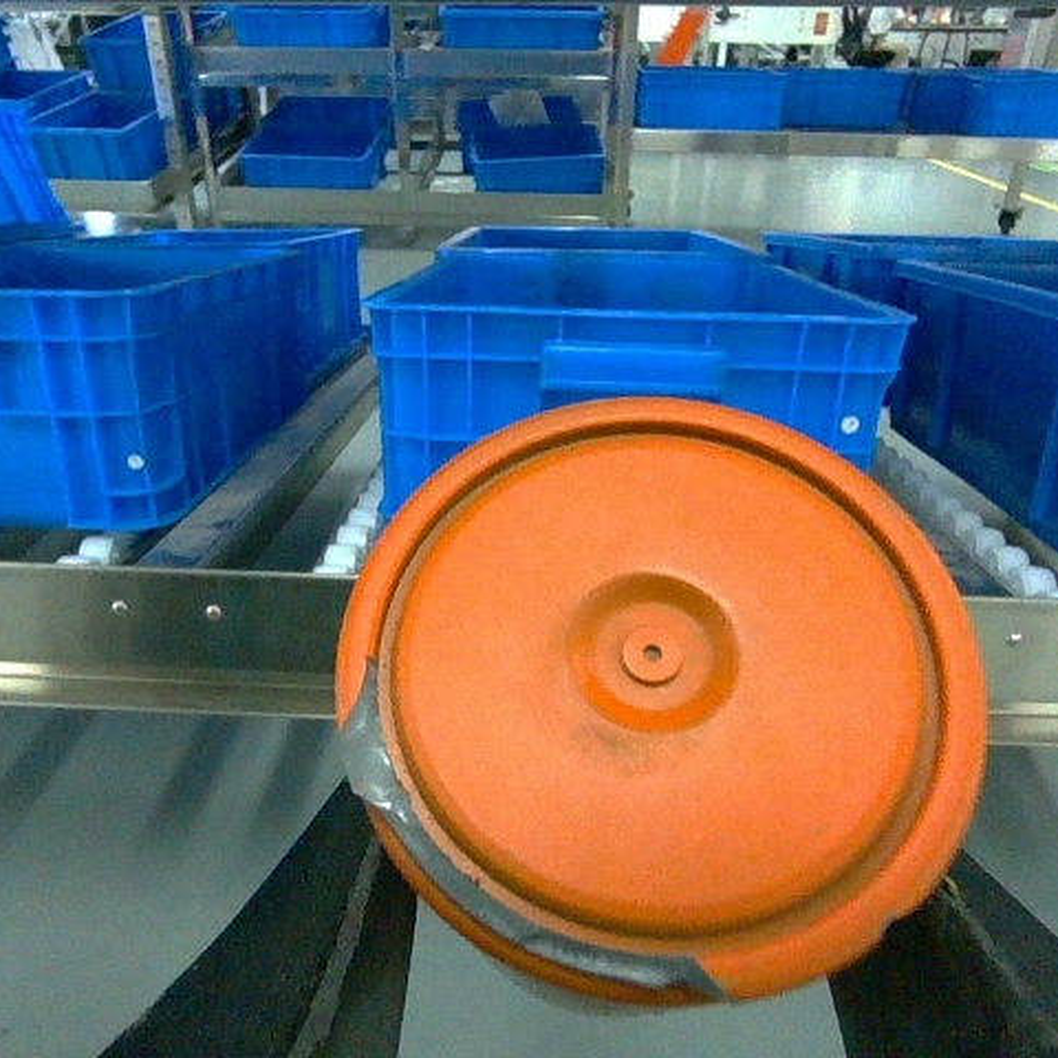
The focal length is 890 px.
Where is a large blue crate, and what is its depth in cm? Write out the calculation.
Position in the image: (488, 340)
Endpoints: (383, 385), (905, 337)
Size in the image = √((905 − 383)² + (385 − 337)²) = 524 px
Real size ≈ 30.8 cm
Depth = focal length × real size / size in the image = 890 × 30.8 / 524 = 52.3 cm
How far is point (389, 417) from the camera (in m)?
0.549
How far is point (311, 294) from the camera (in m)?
1.025
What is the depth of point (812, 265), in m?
1.067
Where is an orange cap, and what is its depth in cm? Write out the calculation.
Position in the image: (671, 655)
Endpoints: (338, 702), (984, 702)
Size in the image = 984 − 338 = 646 px
Real size ≈ 4.9 cm
Depth = focal length × real size / size in the image = 890 × 4.9 / 646 = 6.8 cm
